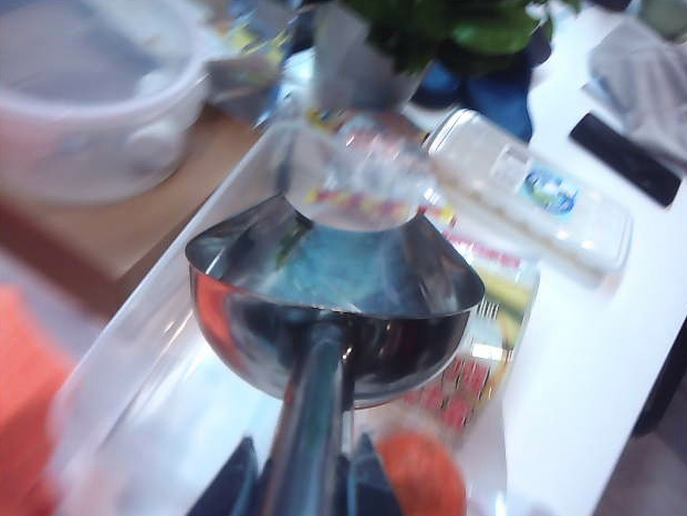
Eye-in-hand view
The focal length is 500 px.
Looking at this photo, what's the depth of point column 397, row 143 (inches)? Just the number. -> 19.4
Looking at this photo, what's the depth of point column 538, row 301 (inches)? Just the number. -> 20.9
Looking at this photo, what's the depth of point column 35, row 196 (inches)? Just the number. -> 13.3
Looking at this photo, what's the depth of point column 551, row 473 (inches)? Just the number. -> 16.7
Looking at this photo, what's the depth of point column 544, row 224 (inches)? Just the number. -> 22.2
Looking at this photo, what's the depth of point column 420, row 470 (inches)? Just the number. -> 13.2
